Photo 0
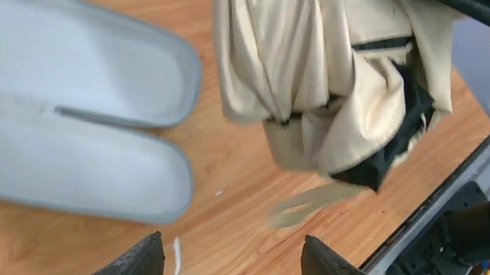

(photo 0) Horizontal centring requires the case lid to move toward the right.
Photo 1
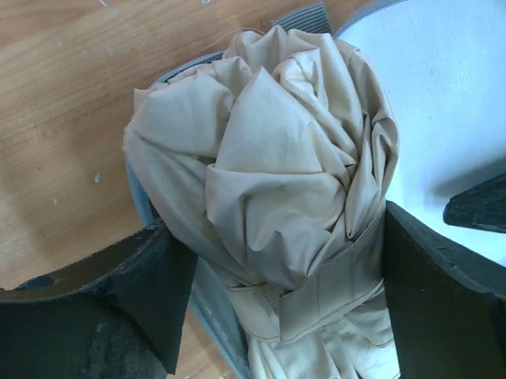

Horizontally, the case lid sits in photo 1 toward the right.
